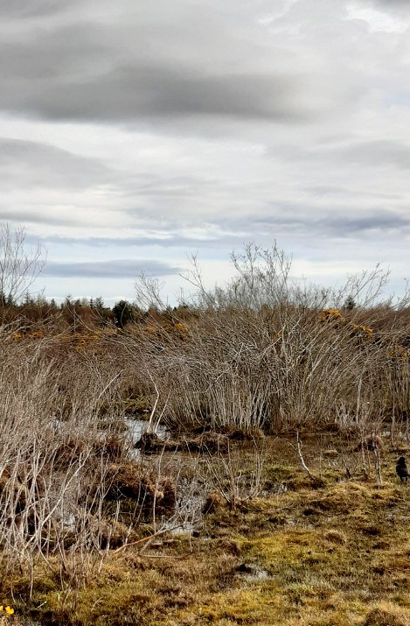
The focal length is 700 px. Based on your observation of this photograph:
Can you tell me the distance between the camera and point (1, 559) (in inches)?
223

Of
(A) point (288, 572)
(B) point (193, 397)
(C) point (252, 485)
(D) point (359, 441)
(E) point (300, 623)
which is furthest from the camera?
(B) point (193, 397)

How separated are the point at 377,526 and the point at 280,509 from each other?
47.2 inches

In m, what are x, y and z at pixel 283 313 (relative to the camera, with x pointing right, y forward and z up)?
(1.59, 14.14, 0.00)

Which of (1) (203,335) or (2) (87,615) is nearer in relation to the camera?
(2) (87,615)

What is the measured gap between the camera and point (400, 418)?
13.1 metres

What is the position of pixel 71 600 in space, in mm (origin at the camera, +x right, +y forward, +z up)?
(-1073, 5546, -2303)

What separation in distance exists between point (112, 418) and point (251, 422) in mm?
4538

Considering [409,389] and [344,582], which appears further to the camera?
[409,389]

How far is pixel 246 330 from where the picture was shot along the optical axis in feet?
46.0

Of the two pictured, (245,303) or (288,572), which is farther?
(245,303)

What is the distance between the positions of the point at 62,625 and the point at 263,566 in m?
1.99

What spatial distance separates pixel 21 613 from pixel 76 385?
5.82 m

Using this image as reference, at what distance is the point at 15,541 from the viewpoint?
549 cm

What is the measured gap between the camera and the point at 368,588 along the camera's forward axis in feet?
19.1

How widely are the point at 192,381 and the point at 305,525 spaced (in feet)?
21.5

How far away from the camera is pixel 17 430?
6.87 meters

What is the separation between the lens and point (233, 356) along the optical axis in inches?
518

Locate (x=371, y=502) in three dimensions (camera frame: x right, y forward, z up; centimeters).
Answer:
(198, 832, -225)

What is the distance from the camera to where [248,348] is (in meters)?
13.4

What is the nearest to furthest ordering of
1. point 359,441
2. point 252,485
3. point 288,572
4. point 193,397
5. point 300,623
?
point 300,623 < point 288,572 < point 252,485 < point 359,441 < point 193,397

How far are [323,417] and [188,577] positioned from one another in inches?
319

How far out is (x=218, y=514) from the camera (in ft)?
26.3
